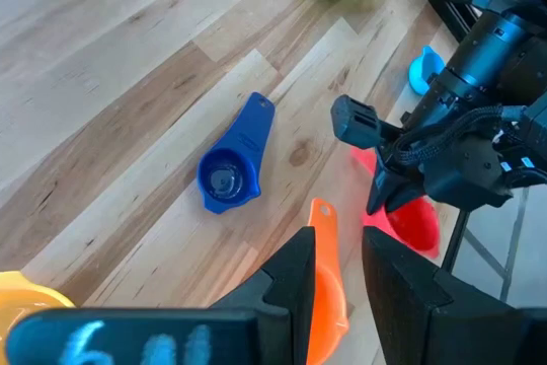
**If the box drawn around the yellow cup located at (18, 298) is expanded until it covers the orange cup located at (328, 329) too, which vertical edge of the box stays where it was, the right or left one?**
left

**Printed on a clear overhead transparency and flipped over, which side of the orange cup located at (328, 329) would the yellow cup located at (18, 298) show up on, left or right?**
right

